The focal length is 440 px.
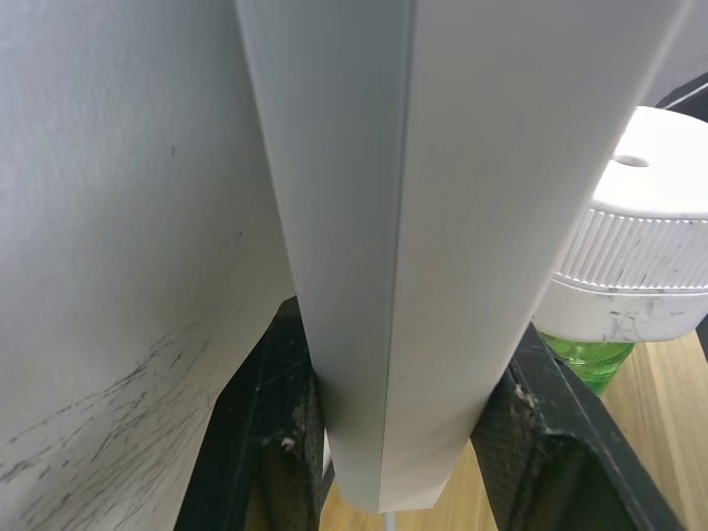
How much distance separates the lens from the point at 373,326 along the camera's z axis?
0.055 m

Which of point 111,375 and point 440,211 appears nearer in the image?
point 440,211

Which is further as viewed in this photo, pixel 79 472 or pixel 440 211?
pixel 79 472

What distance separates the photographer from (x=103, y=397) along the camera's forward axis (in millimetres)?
73

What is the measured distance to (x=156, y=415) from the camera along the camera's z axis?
0.086 metres

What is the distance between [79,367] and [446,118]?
0.065 metres

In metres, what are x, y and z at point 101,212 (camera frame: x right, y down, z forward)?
(-0.035, -0.007, 0.061)

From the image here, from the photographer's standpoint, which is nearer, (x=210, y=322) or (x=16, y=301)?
(x=16, y=301)

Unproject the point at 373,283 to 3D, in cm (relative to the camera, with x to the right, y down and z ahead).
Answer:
(0.2, 0.2, 5.1)

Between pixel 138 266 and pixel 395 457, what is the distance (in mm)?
56

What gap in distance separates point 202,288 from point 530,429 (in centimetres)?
6.2

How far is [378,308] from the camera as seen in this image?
0.174ft

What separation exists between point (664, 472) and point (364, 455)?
13.87 inches

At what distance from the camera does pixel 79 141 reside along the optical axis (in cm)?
5.5

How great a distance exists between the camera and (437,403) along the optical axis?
0.214ft

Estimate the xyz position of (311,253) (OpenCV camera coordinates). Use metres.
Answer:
(-0.005, -0.001, 0.052)

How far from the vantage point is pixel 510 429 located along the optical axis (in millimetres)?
62

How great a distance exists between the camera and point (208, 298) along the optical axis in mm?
87

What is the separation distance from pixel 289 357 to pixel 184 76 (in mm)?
46

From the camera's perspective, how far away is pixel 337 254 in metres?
0.051
